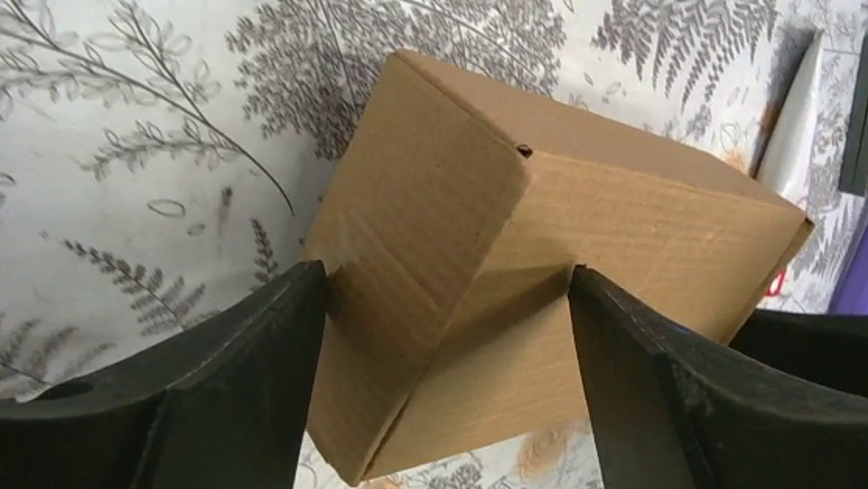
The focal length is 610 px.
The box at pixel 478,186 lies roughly 3.6 centimetres from the fingertips.
